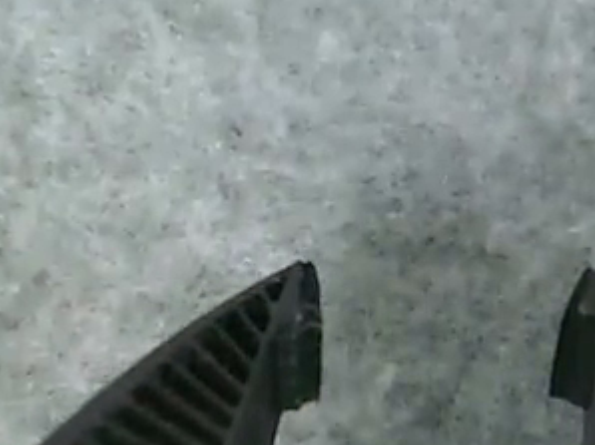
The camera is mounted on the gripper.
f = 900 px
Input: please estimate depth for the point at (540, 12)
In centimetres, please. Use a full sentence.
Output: The distance from the camera to the point at (540, 12) comes out to 13.8 centimetres.
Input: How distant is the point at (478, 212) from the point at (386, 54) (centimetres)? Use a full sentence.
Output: The Euclidean distance from the point at (386, 54) to the point at (478, 212) measures 2.9 centimetres.
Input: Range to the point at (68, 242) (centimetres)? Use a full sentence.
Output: The estimated depth of the point at (68, 242) from the camera is 14.5 centimetres.
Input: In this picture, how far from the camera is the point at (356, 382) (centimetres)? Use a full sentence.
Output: The point at (356, 382) sits 13.9 centimetres from the camera.
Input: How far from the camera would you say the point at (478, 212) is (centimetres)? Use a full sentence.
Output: Looking through the camera, the point at (478, 212) is about 13.8 centimetres away.
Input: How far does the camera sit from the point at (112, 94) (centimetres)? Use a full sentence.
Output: From the lens, the point at (112, 94) is about 14.5 centimetres away.
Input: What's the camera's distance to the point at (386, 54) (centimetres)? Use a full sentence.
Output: The z-distance from the camera to the point at (386, 54) is 14.0 centimetres.
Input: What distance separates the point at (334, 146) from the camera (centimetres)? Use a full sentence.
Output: The image puts the point at (334, 146) at a depth of 14.1 centimetres.
